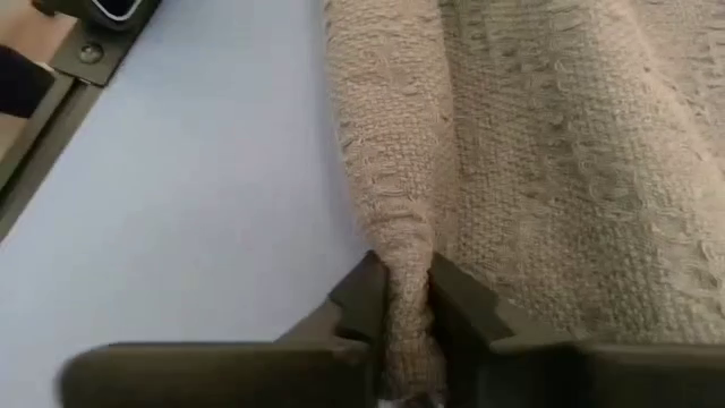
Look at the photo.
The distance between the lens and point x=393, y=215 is 89 mm.
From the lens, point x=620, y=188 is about 90 mm away.
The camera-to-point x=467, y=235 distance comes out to 101 mm.
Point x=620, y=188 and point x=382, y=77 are 67 mm apart.
